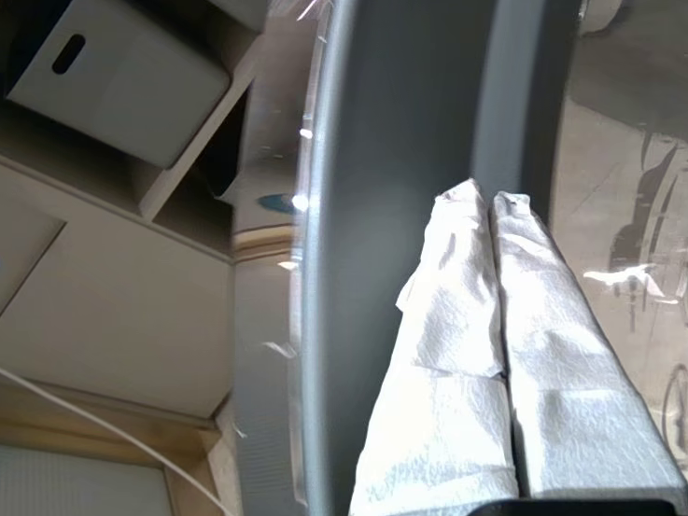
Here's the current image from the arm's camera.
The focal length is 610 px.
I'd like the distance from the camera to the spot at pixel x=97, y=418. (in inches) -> Around 52.5 in
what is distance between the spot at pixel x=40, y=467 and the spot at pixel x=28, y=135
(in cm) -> Around 61.3 cm
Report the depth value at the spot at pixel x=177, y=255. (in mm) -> Around 1209 mm
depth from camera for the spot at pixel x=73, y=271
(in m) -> Around 1.182 m
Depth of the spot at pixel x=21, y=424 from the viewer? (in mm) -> Around 1262 mm
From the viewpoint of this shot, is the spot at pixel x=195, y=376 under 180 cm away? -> Yes
